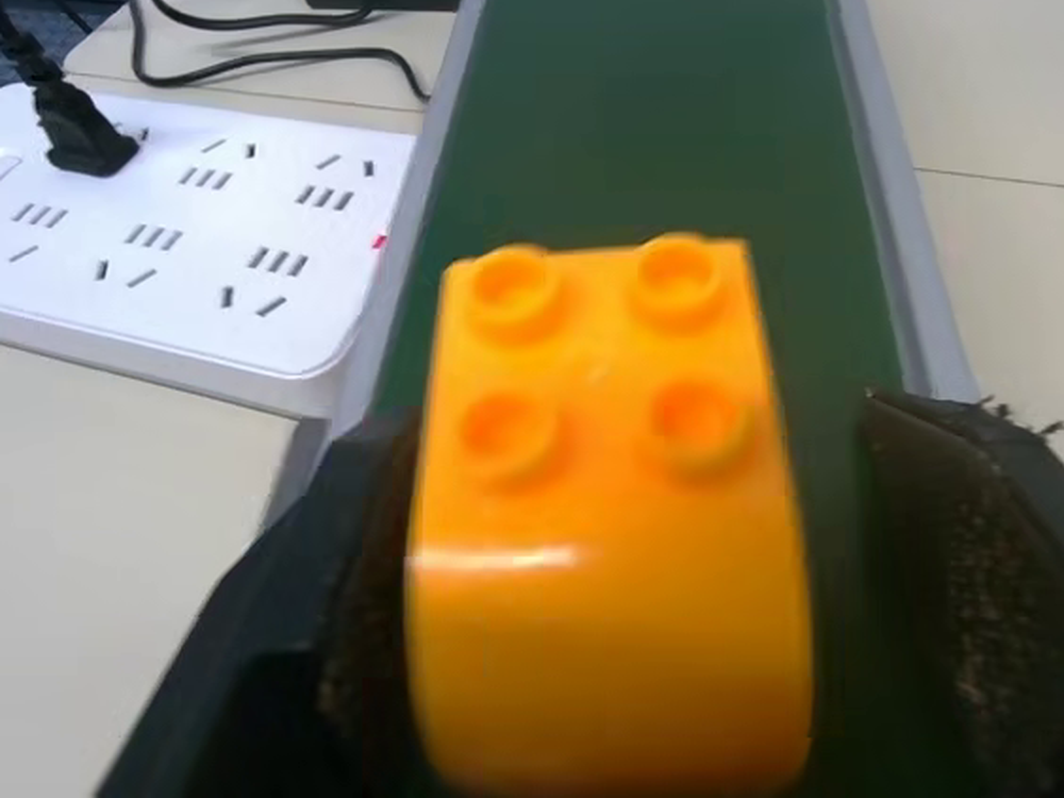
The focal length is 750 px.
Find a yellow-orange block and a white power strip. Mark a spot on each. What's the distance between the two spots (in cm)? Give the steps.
Yellow-orange block: pixel (604, 534), depth ≈ 6.7 cm
White power strip: pixel (191, 251), depth ≈ 20.7 cm
Gap in the image plane ≈ 12.4 cm
Depth gap = 20.7 - 6.7 = 14.0 cm
Total distance = sqrt(gap in the image plane^2 + depth gap^2) = sqrt(12.4^2 + 14.0^2) = 18.7 cm
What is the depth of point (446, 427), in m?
0.075
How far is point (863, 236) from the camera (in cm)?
13.2
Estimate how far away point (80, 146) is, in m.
0.230
